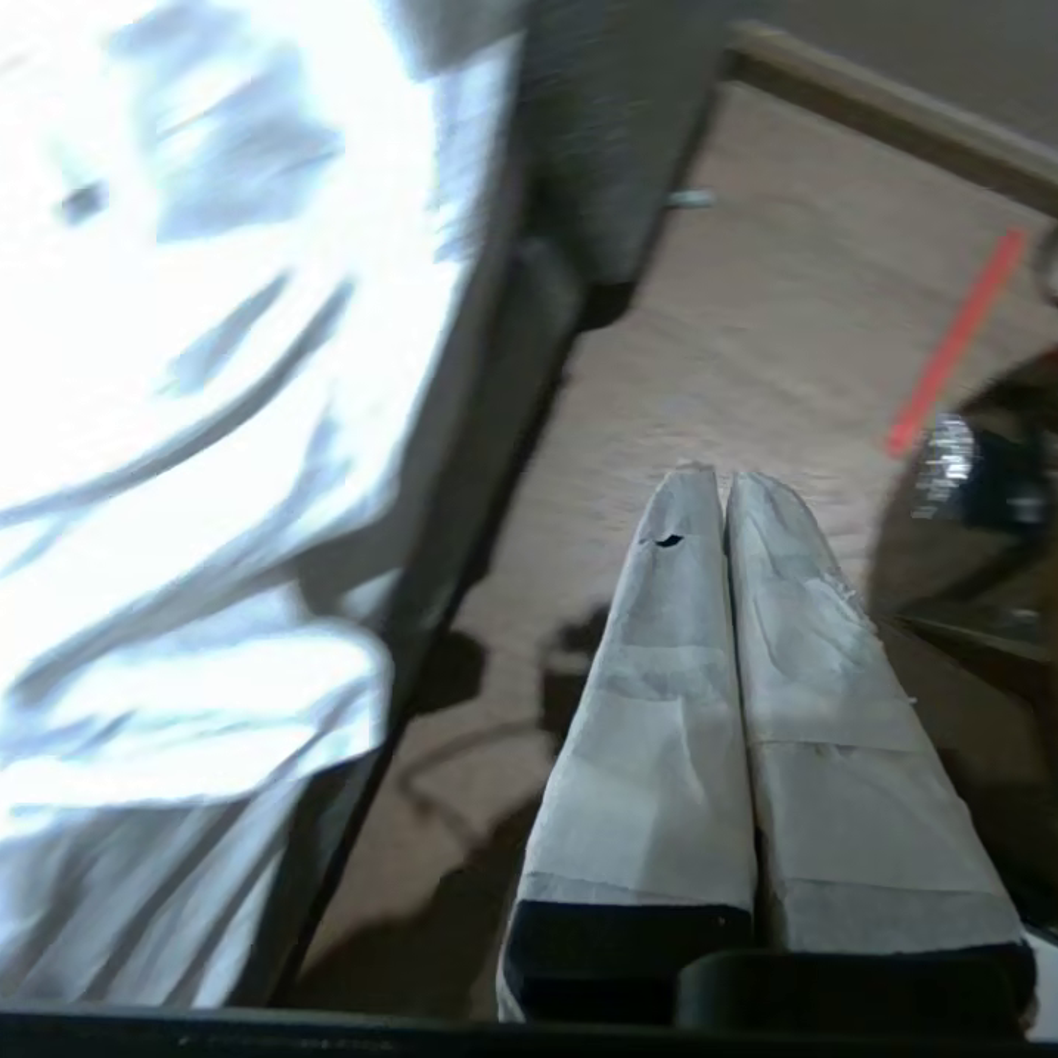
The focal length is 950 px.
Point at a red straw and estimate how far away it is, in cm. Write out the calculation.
Location: (999, 267)
Opposite edges: (890, 455), (1020, 230)
Span in pixels = √((1020 - 890)² + (455 - 230)²) = 260 px
Real span ≈ 24.4 cm
Depth = focal length · real span / span in pixels = 950 · 24.4 / 260 = 89.2 cm
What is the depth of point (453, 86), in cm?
29.3
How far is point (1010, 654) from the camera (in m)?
0.86
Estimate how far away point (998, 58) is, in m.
0.72
